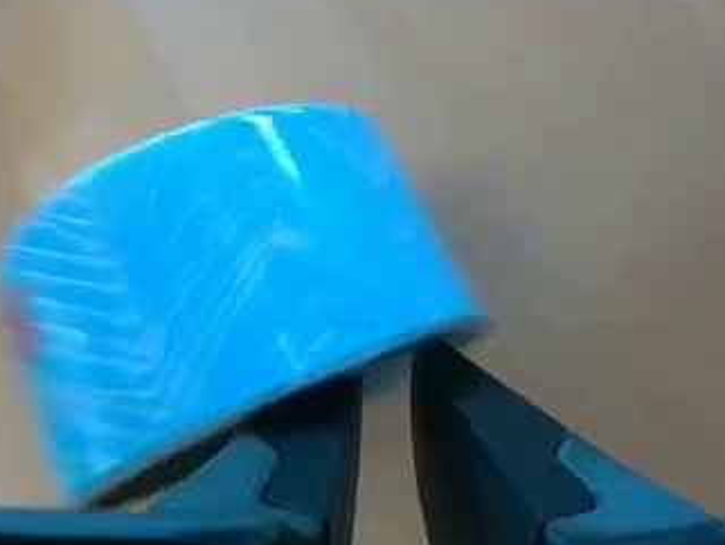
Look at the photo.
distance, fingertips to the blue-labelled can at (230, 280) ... 0.03 m
